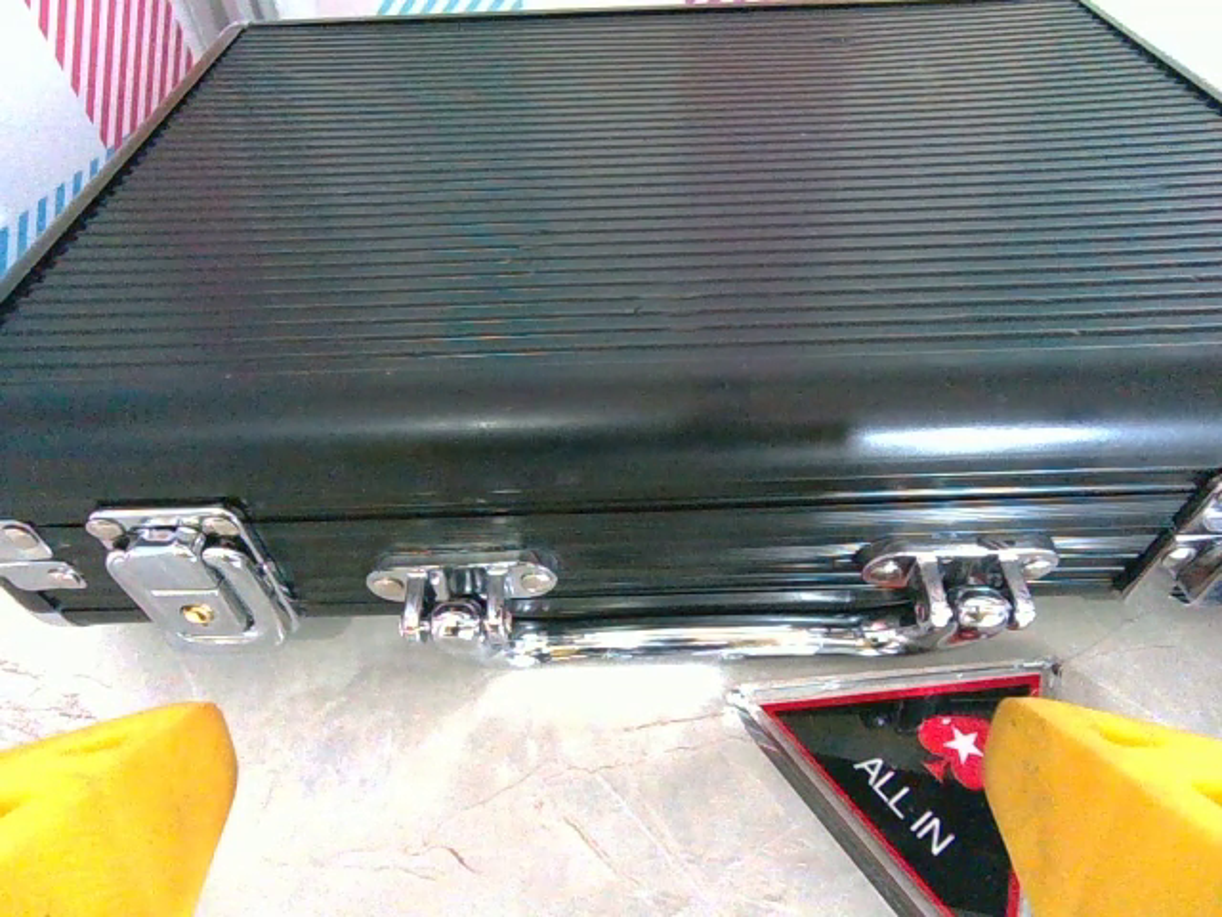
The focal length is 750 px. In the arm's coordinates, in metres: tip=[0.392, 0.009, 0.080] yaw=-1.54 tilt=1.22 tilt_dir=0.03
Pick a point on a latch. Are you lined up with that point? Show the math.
Latch: at (193, 564)
Spot straight below the gripper: (607, 884)
Gap right in the image ~ -0.074 m
Gap up in the image ~ 0.039 m
Image right, in the arm's axes = (cos(yaw), sin(yaw)) = (cos(-1.54), sin(-1.54)) = (0.031, -1.000)
Image up, in the arm's axes = (-sin(yaw), cos(yaw)) = (1.000, 0.031)
Move = gap right * image right + gap up * image up = -0.074 * (0.031, -1.000) + 0.039 * (1.000, 0.031) = (0.037, 0.075) m
New position = tip + move = (0.392, 0.009) + (0.037, 0.075) = (0.429, 0.084) m
Length of the move = sqrt(0.037**2 + 0.075**2) = 0.084 m
Lined up (within 0.02 m)? 0.084 >= 0.02, so no
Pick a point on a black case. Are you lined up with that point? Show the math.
Black case: at (694, 304)
Spot straight below the gripper: (607, 884)
Gap right in the image ~ 0.016 m
Gap up in the image ~ 0.078 m
Image right, in the arm's axes = (cos(yaw), sin(yaw)) = (cos(-1.54), sin(-1.54)) = (0.031, -1.000)
Image up, in the arm's axes = (-sin(yaw), cos(yaw)) = (1.000, 0.031)
Move = gap right * image right + gap up * image up = 0.016 * (0.031, -1.000) + 0.078 * (1.000, 0.031) = (0.078, -0.014) m
New position = tip + move = (0.392, 0.009) + (0.078, -0.014) = (0.470, -0.005) m
Length of the move = sqrt(0.078**2 + (-0.014)**2) = 0.079 m
Lined up (within 0.02 m)? 0.079 >= 0.02, so no
